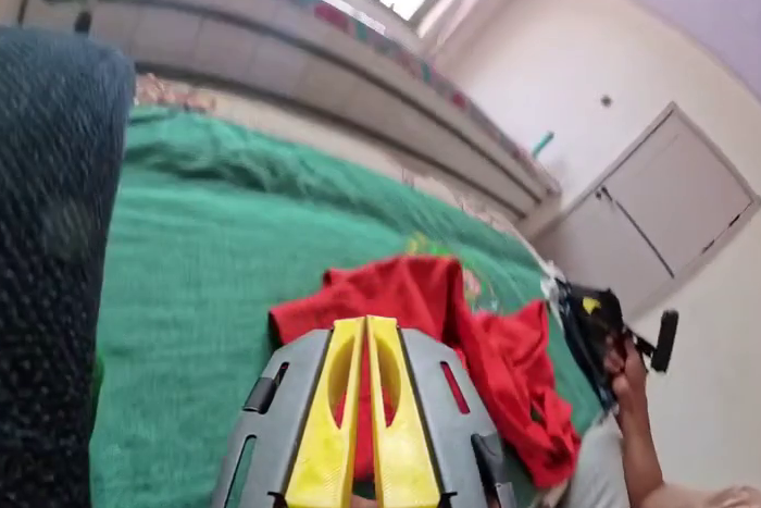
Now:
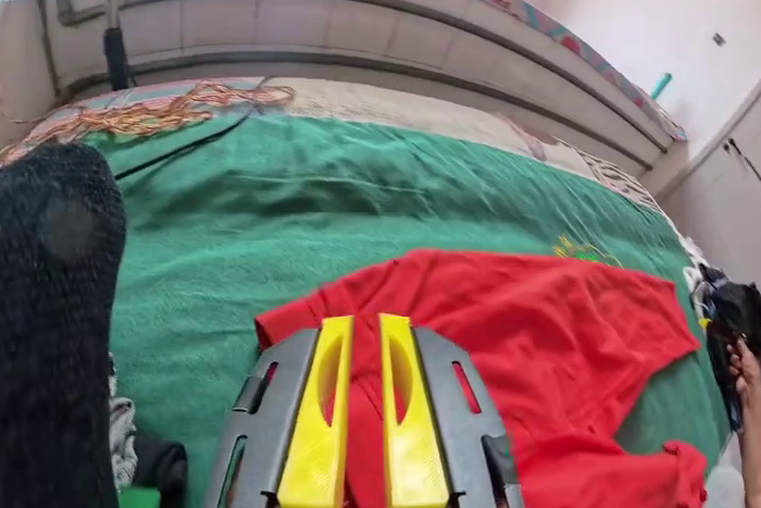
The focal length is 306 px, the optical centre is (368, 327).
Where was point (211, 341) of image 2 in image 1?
[128, 243]
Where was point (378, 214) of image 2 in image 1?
[266, 193]
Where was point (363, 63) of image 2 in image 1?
[276, 96]
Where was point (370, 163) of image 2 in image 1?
[265, 158]
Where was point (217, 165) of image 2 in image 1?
[151, 137]
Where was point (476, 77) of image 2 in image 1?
[371, 122]
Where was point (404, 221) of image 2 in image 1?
[285, 201]
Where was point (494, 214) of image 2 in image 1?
[358, 209]
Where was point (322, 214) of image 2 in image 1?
[223, 185]
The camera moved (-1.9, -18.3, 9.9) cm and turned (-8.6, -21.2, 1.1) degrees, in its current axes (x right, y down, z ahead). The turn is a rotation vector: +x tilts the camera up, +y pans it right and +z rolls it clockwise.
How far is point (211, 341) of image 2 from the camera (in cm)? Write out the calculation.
Match in image 1: (128, 243)
Lens distortion: too large to triangulate
Estimated depth ≈ 31.4 cm
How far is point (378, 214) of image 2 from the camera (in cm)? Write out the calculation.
Match in image 1: (266, 193)
Lens distortion: too large to triangulate
Estimated depth ≈ 47.8 cm
